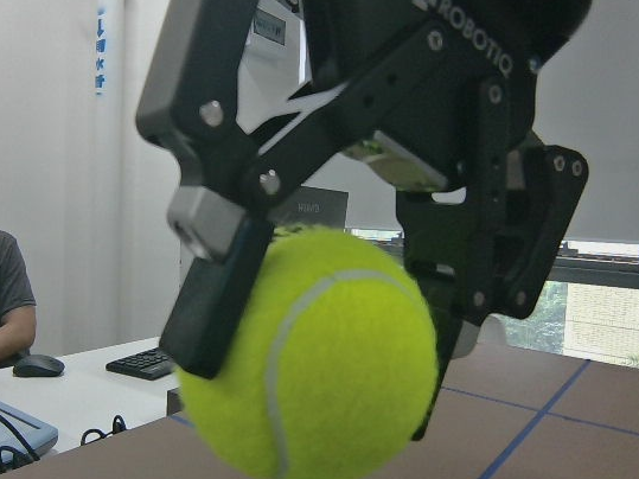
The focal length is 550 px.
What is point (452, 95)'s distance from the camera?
15.7 centimetres

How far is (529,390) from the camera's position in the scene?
956 millimetres

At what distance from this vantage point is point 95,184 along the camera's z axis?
2481 mm

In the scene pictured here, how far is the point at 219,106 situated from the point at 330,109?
0.094 feet

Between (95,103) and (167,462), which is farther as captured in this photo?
(95,103)

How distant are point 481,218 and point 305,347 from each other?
0.073 meters

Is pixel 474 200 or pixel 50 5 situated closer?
pixel 474 200

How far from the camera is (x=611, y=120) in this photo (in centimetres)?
223.9

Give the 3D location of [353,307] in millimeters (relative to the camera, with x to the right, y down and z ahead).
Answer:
(8, 16, 130)

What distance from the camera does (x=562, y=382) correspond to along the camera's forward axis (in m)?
1.013

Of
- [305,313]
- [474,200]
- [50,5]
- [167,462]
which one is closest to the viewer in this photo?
[305,313]

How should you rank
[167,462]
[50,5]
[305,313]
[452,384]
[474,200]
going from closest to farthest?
[305,313]
[474,200]
[167,462]
[452,384]
[50,5]

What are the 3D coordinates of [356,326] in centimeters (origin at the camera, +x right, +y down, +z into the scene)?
(0.9, 2.0, 12.9)

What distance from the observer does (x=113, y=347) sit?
1459 mm

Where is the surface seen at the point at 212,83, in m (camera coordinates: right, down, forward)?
(-0.023, -0.034, 0.118)

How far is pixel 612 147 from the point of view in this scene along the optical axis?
2.243 m

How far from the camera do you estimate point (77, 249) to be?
260.9 cm

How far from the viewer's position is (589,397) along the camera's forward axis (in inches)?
36.65

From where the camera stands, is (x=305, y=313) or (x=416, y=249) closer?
(x=305, y=313)

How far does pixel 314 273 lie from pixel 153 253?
2472 millimetres

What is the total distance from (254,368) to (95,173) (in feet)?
8.482

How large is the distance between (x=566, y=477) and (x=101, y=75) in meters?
2.392

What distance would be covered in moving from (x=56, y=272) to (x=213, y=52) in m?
2.789
